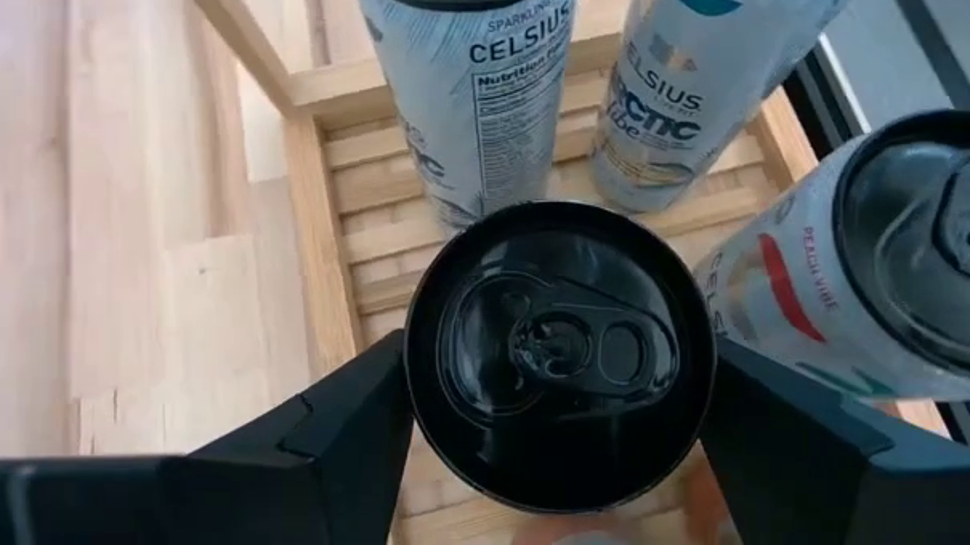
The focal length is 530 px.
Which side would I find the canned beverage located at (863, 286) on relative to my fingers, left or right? right
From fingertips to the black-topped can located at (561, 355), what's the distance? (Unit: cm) around 1.4 cm
